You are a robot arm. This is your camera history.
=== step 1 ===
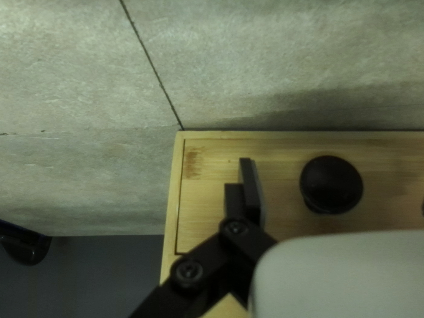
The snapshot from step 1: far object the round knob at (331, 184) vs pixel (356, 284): The round knob at (331, 184).
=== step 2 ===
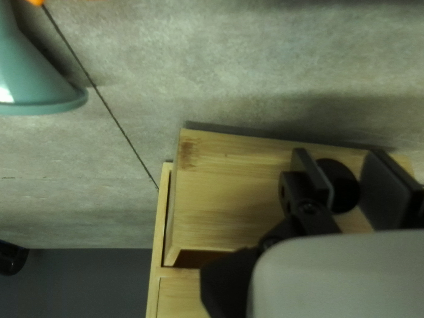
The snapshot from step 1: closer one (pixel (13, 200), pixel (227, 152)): Pixel (227, 152).
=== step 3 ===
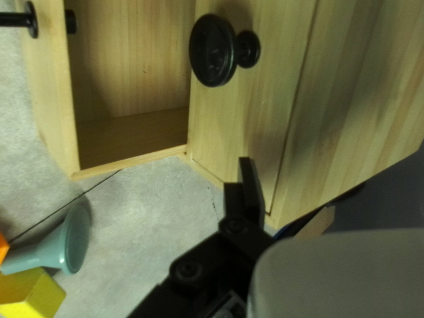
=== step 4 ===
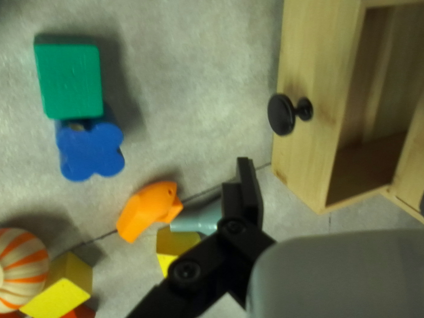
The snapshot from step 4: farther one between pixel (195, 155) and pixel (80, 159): Pixel (195, 155).
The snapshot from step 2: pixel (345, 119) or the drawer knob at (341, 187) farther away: Pixel (345, 119).
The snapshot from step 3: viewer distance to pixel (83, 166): 0.176 meters.
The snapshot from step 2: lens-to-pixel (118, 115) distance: 0.193 meters.
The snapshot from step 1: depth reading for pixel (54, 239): 0.543 meters.
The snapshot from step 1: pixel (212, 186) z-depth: 0.182 meters.
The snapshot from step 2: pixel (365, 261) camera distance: 0.073 meters.
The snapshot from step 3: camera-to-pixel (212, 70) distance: 0.150 meters.
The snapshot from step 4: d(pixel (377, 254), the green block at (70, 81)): 0.164 meters.
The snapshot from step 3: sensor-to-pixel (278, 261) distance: 0.076 meters.
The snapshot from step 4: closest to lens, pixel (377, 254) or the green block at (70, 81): Pixel (377, 254).
